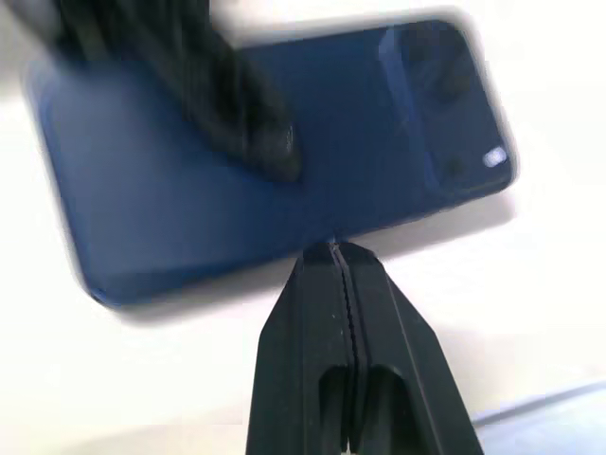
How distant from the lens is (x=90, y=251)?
0.095 meters

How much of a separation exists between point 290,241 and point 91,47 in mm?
78

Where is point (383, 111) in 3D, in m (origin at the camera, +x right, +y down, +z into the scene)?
(0.028, -0.038, 0.121)

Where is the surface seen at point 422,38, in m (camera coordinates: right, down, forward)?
(0.045, -0.069, 0.135)

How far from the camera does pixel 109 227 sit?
0.313 feet

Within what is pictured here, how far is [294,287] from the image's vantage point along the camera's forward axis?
0.071 meters

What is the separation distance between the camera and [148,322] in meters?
0.106

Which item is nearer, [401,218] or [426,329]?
[426,329]

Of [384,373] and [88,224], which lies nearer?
[384,373]

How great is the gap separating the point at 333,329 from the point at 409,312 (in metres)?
0.016

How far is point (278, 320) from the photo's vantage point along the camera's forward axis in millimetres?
66

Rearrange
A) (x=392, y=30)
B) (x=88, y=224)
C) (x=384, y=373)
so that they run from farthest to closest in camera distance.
(x=392, y=30) → (x=88, y=224) → (x=384, y=373)

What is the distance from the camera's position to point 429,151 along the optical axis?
0.396 feet

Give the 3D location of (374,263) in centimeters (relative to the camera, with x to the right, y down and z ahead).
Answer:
(1.6, 0.7, 7.8)

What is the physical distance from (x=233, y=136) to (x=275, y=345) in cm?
6.2

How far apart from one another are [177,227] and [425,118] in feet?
0.284

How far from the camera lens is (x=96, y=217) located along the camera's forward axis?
0.313ft

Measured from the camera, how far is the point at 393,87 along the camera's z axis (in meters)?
0.125

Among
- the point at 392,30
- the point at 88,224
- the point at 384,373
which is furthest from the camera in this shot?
the point at 392,30

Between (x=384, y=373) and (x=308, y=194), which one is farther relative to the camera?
(x=308, y=194)

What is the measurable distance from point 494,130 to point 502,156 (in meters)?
0.010

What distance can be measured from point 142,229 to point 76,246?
0.056ft

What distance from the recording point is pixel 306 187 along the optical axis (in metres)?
0.106
